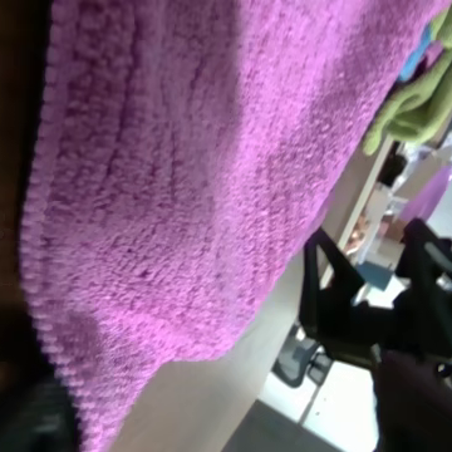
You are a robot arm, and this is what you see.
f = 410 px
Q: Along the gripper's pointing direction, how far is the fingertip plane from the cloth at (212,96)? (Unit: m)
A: 0.042 meters.
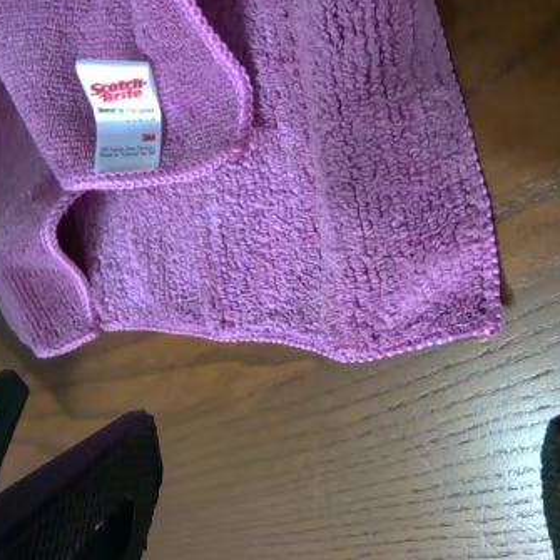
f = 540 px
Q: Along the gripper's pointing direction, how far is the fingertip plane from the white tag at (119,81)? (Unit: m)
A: 0.093 meters.
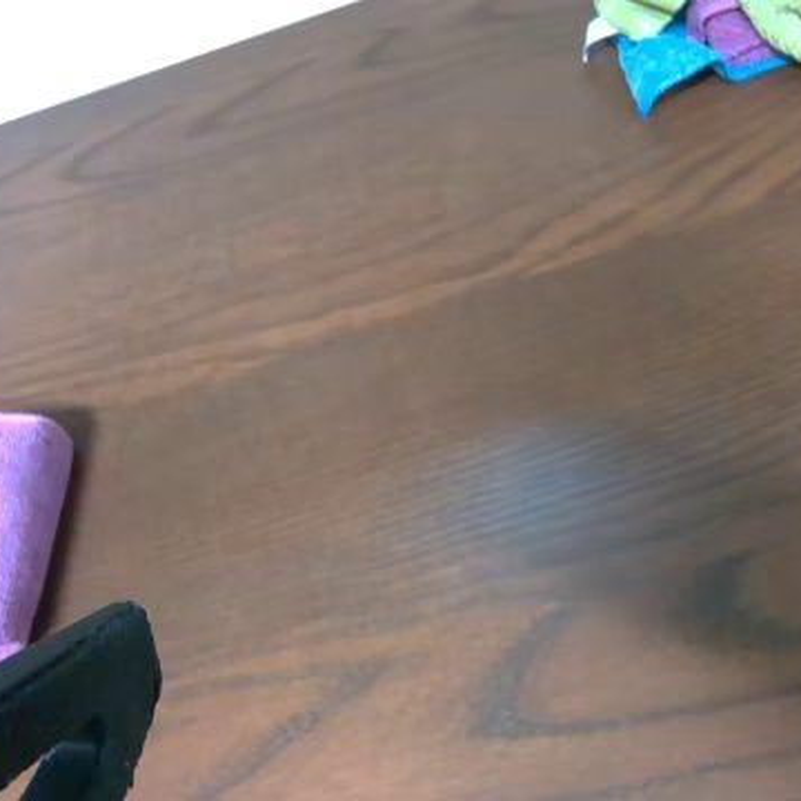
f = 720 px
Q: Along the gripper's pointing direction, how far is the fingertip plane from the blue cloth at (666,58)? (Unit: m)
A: 0.420 meters.
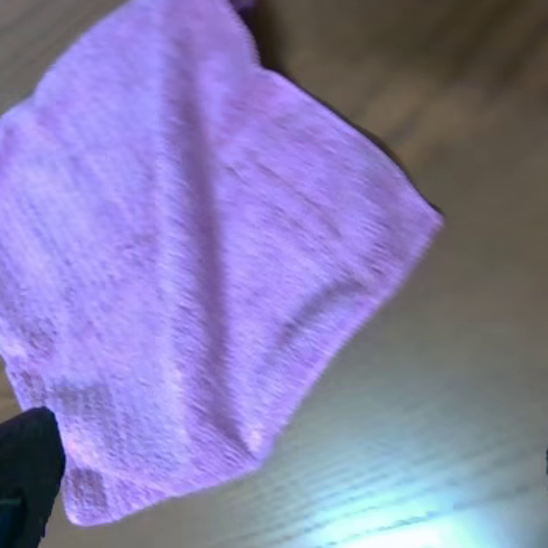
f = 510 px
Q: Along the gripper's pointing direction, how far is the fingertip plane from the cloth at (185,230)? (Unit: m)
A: 0.198 meters.
